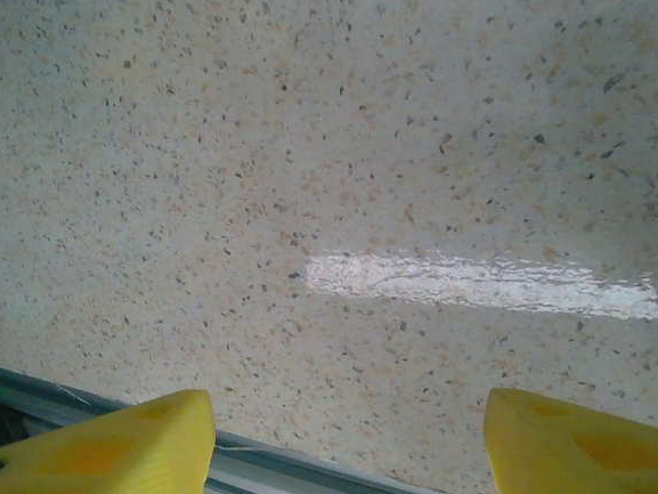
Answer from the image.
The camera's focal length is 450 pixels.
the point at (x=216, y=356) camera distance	0.23 m.
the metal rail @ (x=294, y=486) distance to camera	0.23 m.
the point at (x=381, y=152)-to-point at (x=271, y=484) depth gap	0.10 m.
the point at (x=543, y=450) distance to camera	0.07 m.
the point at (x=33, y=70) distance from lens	0.21 m.
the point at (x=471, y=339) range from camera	0.15 m.
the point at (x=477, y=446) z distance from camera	0.17 m.
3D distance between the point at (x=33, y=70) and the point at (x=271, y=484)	0.24 m.
